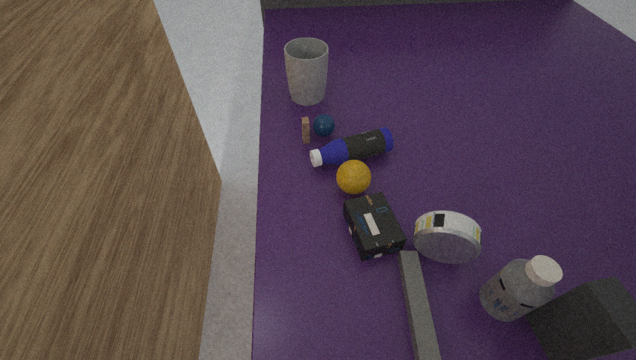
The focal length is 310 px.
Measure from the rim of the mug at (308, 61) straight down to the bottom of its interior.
about 4in

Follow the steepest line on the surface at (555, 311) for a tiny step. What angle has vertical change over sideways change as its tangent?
about 90 degrees

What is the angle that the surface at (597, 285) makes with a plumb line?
about 90 degrees

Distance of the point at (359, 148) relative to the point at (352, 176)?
about 3in

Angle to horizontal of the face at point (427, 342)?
about 0 degrees

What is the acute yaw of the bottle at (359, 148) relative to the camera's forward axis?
about 70 degrees

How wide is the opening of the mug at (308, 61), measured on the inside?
about 3in

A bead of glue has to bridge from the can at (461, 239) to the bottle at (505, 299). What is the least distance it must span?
about 1in

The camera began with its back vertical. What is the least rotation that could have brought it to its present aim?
about 51 degrees

